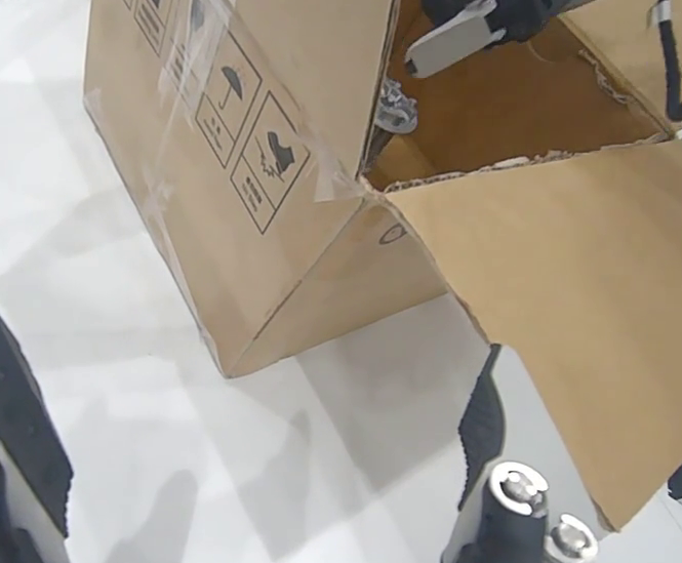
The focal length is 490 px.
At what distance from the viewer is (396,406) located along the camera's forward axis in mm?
328

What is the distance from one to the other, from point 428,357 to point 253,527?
178 millimetres

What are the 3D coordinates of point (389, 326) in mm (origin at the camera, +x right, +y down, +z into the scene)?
(34, 33, 361)

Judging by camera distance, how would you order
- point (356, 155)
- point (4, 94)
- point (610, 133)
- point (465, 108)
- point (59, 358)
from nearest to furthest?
1. point (356, 155)
2. point (59, 358)
3. point (4, 94)
4. point (610, 133)
5. point (465, 108)

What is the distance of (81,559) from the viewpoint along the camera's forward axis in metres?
0.19

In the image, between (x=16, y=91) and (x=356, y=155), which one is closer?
(x=356, y=155)

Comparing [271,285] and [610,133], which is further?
[610,133]

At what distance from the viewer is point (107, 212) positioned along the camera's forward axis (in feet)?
0.98

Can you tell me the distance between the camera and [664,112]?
0.38m

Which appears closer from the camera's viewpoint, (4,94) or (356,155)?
(356,155)

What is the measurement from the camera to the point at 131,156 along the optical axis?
0.29 meters

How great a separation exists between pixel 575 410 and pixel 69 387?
22.3cm

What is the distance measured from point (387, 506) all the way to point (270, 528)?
7.5 cm

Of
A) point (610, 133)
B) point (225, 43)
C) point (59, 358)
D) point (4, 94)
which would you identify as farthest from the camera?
point (610, 133)

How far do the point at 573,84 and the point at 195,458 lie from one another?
1.240 ft

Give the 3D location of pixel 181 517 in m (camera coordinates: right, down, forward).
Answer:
(-0.078, 0.118, 0.226)

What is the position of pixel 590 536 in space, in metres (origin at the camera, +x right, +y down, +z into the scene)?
(0.040, 0.041, 0.081)

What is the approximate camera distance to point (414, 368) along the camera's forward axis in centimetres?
35.3

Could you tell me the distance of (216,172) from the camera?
0.23 metres

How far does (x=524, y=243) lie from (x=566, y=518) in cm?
11.9

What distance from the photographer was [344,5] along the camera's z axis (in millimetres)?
138

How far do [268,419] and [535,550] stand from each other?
219 mm

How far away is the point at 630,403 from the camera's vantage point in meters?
0.17
